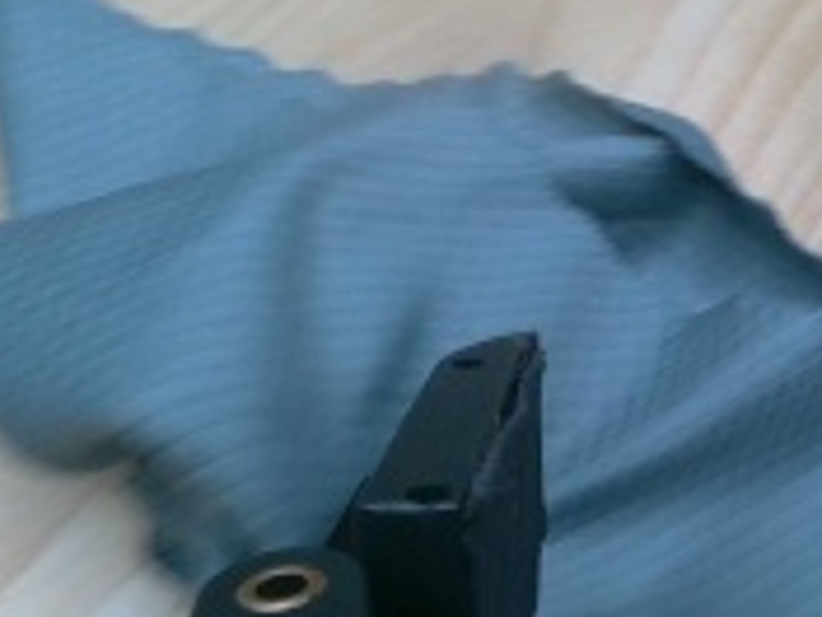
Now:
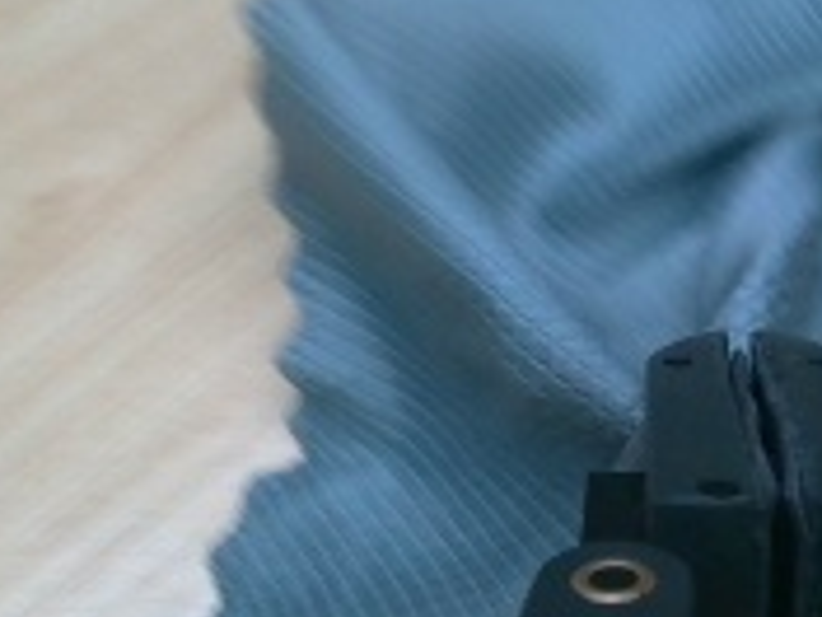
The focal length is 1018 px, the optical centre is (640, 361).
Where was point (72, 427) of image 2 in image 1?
out of view
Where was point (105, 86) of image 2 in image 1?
out of view
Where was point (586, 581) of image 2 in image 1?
on the gripper
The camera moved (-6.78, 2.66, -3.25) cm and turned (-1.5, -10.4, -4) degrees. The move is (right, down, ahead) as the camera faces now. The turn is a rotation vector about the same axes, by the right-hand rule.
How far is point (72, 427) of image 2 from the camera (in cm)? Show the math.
In image 1: out of view, so can't triangulate
Depth by eye ≈ 17.5 cm
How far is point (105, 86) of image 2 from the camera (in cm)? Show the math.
In image 1: out of view, so can't triangulate
Depth by eye ≈ 21.6 cm
